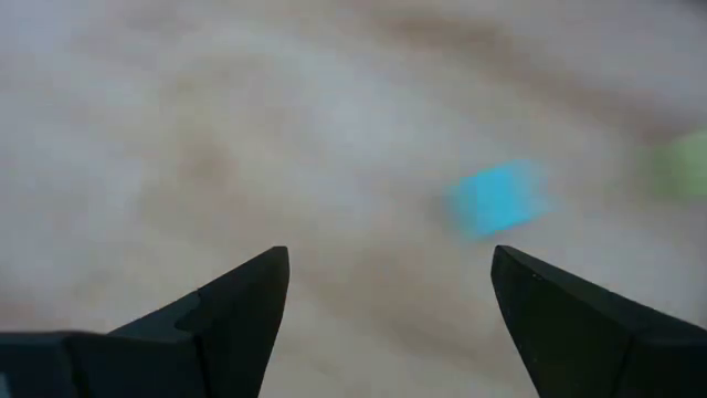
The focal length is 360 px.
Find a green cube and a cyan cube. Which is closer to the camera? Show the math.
Green cube: pixel (679, 165), depth ≈ 19.2 cm
Cyan cube: pixel (497, 197), depth ≈ 16.8 cm
Comparison: 16.8 < 19.2
Answer: cyan cube
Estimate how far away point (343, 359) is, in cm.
19.2
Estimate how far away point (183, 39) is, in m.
0.219
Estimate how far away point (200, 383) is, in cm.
5.9
